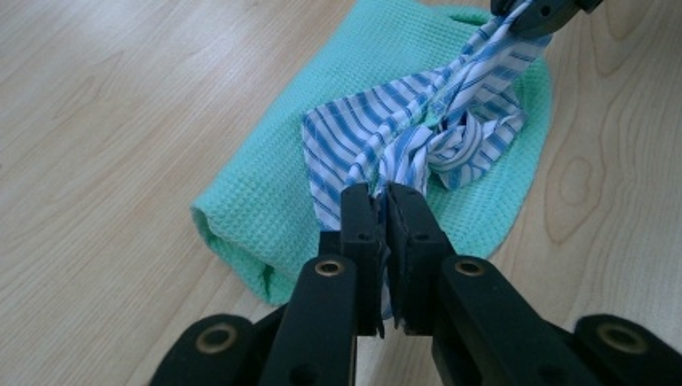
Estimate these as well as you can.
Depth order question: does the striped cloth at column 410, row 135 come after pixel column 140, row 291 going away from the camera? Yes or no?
No
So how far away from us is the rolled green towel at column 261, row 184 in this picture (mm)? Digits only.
137
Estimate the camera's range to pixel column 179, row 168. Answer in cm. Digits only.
18.4
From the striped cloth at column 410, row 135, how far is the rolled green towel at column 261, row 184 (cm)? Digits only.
6.0
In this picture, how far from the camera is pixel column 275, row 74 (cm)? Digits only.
20.5
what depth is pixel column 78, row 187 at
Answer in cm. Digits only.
18.7
